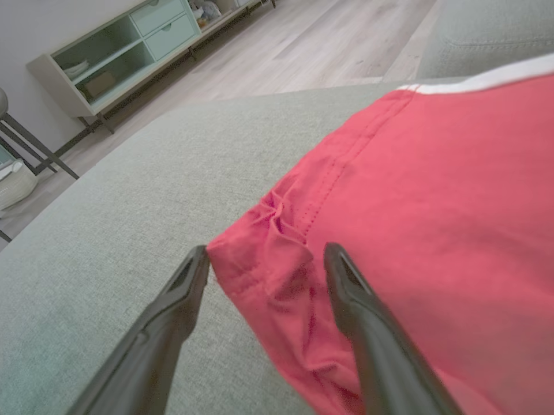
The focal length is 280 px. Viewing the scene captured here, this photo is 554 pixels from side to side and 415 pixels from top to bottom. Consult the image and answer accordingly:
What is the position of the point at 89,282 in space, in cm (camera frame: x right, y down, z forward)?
(-15.1, 6.0, 21.5)

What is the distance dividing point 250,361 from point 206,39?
116.07 inches

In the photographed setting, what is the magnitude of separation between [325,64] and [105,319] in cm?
142.8

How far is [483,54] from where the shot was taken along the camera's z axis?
37.0 cm

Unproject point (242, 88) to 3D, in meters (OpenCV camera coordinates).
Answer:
(-0.184, -0.617, 1.517)

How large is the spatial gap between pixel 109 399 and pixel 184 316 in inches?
1.15

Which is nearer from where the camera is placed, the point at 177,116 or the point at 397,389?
the point at 397,389

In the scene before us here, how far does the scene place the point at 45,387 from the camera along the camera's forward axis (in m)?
0.164

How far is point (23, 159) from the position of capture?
1.655 m

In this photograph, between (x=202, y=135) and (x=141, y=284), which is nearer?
(x=141, y=284)

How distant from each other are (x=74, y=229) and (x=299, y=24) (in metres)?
2.147

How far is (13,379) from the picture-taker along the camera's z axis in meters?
0.180

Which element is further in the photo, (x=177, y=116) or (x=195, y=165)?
(x=177, y=116)

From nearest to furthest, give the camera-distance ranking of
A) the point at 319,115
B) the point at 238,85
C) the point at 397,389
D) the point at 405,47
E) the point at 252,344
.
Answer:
the point at 397,389, the point at 252,344, the point at 319,115, the point at 405,47, the point at 238,85

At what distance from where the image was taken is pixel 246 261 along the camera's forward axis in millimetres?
110

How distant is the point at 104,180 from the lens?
358 millimetres

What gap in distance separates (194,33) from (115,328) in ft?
7.749

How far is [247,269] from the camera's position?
4.35 inches

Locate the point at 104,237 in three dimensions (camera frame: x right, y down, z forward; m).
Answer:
(-0.160, 0.027, 0.253)

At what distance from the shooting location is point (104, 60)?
5.606 ft

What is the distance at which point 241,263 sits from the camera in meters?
0.110

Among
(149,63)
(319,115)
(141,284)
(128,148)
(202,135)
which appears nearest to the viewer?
(141,284)

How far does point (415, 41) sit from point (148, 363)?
1488mm
